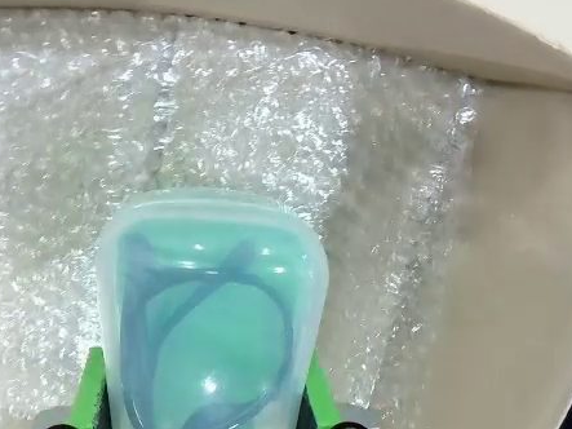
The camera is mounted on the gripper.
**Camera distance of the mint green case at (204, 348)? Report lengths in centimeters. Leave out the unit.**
11.0

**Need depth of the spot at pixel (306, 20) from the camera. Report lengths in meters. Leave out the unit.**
0.134

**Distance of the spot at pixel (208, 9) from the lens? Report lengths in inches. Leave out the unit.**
5.2

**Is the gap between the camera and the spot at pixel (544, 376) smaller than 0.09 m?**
No

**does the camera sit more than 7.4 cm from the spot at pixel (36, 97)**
Yes

